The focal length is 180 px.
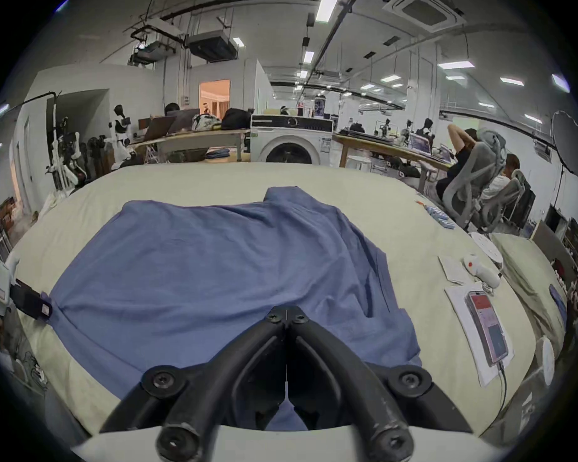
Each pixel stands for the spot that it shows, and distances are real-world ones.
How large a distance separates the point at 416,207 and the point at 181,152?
6.379 ft

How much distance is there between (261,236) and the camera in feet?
1.087

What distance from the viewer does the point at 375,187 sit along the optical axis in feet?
2.322

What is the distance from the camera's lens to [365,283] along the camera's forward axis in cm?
25.1

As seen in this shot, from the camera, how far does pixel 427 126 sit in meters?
2.665

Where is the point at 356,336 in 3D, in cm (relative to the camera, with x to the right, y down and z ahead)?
(7.8, 12.2, 17.4)

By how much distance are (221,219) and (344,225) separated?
0.261 metres

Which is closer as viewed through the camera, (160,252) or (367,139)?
(160,252)

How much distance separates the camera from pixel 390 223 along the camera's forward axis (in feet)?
1.429

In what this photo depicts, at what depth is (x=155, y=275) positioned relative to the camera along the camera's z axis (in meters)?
0.230

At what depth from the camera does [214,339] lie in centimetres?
16.7

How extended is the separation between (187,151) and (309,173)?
4.778 feet

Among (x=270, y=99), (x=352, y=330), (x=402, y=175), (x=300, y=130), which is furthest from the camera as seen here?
(x=270, y=99)

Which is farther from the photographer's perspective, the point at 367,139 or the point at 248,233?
the point at 367,139

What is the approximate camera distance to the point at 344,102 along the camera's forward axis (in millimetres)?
6016

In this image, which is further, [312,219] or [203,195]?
[203,195]

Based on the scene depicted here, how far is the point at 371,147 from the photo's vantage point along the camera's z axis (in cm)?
115.2

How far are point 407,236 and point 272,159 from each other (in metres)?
1.112

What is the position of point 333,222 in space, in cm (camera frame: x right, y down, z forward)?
(9.8, -1.9, 38.4)

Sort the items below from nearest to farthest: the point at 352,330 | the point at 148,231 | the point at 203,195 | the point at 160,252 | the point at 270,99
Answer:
the point at 352,330
the point at 160,252
the point at 148,231
the point at 203,195
the point at 270,99

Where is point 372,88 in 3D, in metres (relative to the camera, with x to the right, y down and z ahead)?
(3.705, -6.199, 5.600)

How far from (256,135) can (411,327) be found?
4.283 ft

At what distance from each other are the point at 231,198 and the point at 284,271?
318mm
